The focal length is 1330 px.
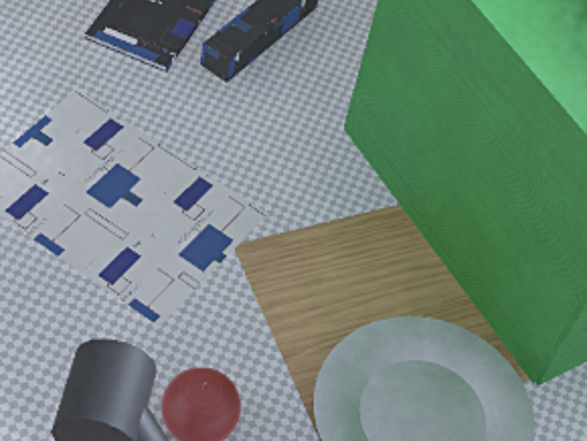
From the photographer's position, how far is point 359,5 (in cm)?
184.3

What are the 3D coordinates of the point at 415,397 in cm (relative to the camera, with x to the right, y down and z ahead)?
(13.6, 19.7, 147.3)

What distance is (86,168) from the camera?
1602 millimetres

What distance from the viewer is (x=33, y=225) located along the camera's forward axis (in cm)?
154.1

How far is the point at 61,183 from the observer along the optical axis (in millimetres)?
1583

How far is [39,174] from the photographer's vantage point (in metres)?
1.586

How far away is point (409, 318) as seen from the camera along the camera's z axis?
152.3 cm

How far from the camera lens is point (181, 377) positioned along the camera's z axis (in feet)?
4.501

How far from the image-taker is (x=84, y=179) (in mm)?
1592

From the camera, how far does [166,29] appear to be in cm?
174.7

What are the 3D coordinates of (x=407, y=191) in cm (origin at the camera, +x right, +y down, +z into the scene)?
(13.9, -3.6, 161.1)
